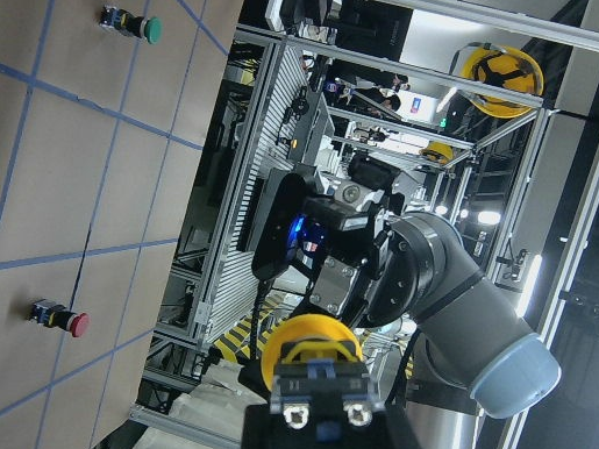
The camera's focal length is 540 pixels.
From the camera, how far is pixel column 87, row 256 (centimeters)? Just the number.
91.9
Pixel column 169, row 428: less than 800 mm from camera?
No.
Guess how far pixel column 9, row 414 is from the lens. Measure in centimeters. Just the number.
81.6
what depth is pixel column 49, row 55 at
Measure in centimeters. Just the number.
66.8
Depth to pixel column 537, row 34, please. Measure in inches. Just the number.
52.3
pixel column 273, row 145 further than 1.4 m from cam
Yes.
